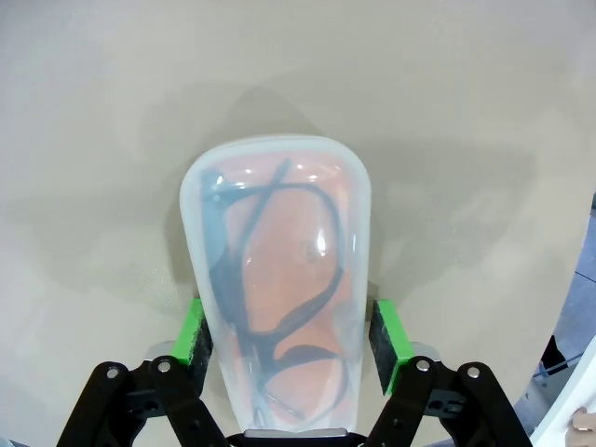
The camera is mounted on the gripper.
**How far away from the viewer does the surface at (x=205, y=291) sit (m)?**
0.119 m

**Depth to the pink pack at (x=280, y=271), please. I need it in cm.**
11.8 cm

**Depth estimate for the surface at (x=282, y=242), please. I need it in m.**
0.115 m

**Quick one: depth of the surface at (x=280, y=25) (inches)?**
4.0 in

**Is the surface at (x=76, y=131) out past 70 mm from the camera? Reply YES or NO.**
YES

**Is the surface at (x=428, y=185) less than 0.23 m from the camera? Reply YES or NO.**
YES

